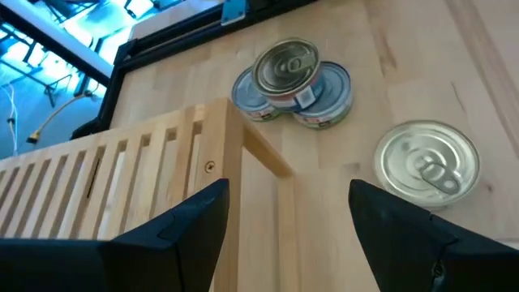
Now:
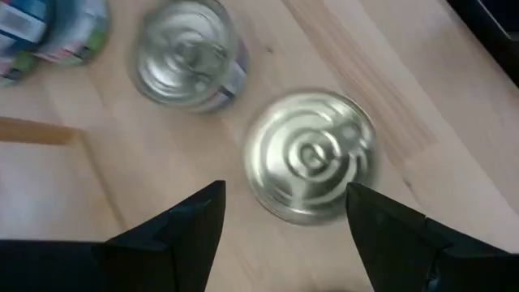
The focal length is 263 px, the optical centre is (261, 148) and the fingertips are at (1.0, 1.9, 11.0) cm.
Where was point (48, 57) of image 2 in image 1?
[300, 117]
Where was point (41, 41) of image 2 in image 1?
[305, 108]
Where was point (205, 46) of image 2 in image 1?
[443, 167]
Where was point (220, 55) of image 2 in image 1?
[456, 181]
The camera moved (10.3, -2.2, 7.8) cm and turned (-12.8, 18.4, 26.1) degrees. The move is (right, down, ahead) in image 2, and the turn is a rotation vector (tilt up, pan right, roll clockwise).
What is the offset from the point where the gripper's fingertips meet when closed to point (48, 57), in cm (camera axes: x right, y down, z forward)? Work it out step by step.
In image 1: (300, 117)
Lens distortion: small
With the camera's turn undone = (300, 117) rotated by (12.8, -18.4, -26.1) degrees = (184, 60)
Parallax in x = 184 − 48 = 136 px
Pixels from centre = 184 − 261 = -77 px
Depth = (focal length × move right − pixels from centre × move ahead) ÷ parallax = (263 × 10.3 − (-77) × 7.8) ÷ 136 = (2708.9 − (-600.6)) ÷ 136 = 3309.5 ÷ 136 = 24.3 cm
Right of the camera ≈ -20.0 cm
Down from the camera ≈ -8.5 cm
From the fingertips = (right, down, depth) − fingertips = (-20.0, -8.5, 24.3) − (1.0, 1.9, 11.0) = (-21.0, -10.4, 13.3) cm
If I closed now, would that point be between the fingertips? no
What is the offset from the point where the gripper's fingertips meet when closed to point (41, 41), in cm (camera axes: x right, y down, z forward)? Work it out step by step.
In image 1: (305, 108)
Lens distortion: small
With the camera's turn undone = (305, 108) rotated by (12.8, -18.4, -26.1) degrees = (184, 49)
Parallax in x = 184 − 41 = 143 px
Pixels from centre = 184 − 261 = -77 px
Depth = (focal length × move right − pixels from centre × move ahead) ÷ parallax = (263 × 10.3 − (-77) × 7.8) ÷ 143 = (2708.9 − (-600.6)) ÷ 143 = 3309.5 ÷ 143 = 23.1 cm
Right of the camera ≈ -19.6 cm
Down from the camera ≈ -9.5 cm
From the fingertips = (right, down, depth) − fingertips = (-19.6, -9.5, 23.1) − (1.0, 1.9, 11.0) = (-20.6, -11.4, 12.1) cm
If I closed now, would that point be between the fingertips? no
